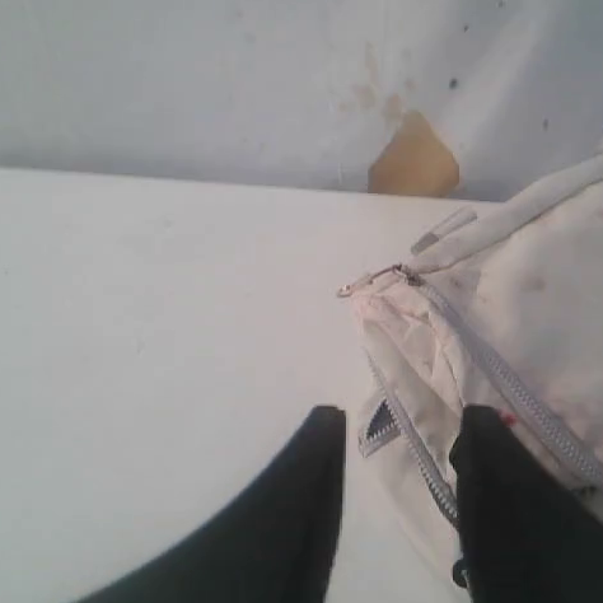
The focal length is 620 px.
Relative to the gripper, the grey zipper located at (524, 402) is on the right.
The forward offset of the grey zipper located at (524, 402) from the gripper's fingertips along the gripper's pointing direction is 22.4 centimeters.
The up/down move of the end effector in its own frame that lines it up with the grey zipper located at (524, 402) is 13.0 centimeters down.
